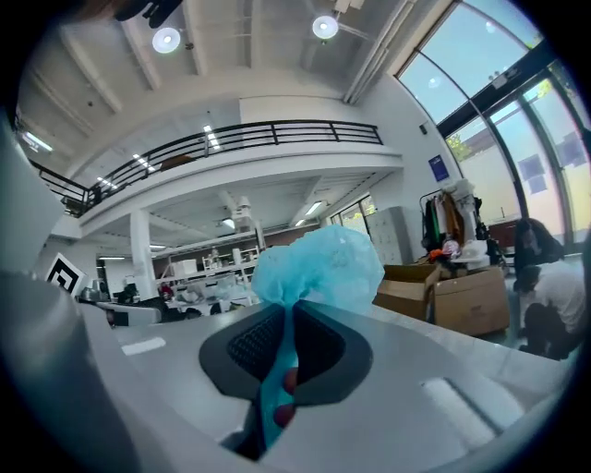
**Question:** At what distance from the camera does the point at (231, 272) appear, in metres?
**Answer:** Its depth is about 2.02 meters.

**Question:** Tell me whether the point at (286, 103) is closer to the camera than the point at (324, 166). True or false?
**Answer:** False.

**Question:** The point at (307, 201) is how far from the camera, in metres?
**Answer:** Depth: 3.79 meters.

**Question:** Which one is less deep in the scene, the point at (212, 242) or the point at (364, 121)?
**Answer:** The point at (212, 242) sits closer.

